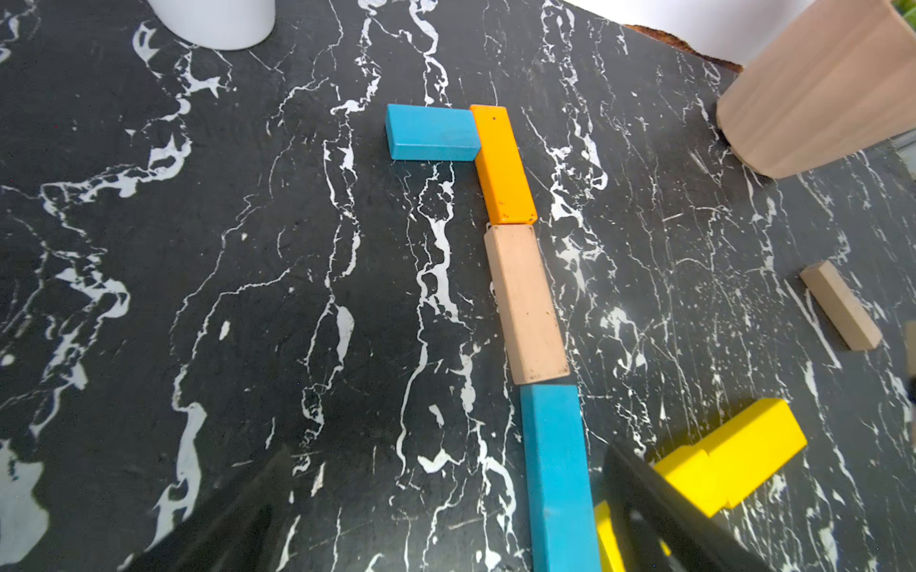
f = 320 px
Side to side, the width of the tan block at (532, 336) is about 0.032 metres.
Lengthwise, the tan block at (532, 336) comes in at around 0.089 metres.
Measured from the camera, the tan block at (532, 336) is 0.183 metres away.
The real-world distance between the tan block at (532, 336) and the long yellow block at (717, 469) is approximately 0.134 metres.
